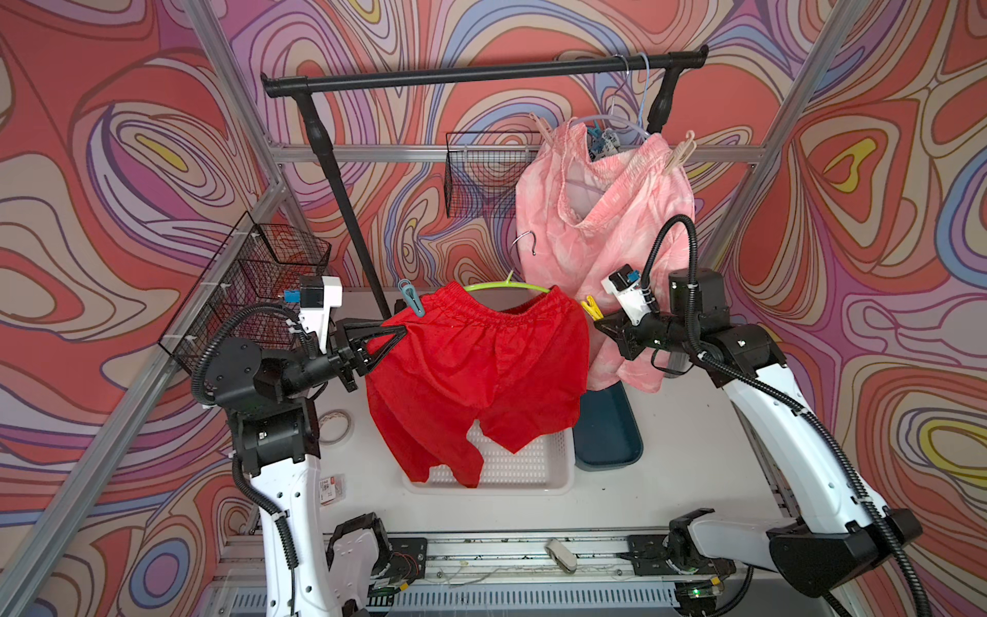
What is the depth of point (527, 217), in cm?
80.8
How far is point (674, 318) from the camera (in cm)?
56.6
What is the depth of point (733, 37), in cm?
76.0
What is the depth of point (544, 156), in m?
0.77
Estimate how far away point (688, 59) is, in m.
0.58
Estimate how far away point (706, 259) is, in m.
1.16
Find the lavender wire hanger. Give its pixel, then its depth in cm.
(628, 59), 57.1 cm
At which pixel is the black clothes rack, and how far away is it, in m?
(670, 63), 0.584 m
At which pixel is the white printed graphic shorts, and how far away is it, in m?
(606, 144), 0.757 m
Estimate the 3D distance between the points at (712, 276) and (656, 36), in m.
0.58
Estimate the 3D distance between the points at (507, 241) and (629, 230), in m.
0.57
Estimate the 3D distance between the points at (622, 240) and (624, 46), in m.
0.47
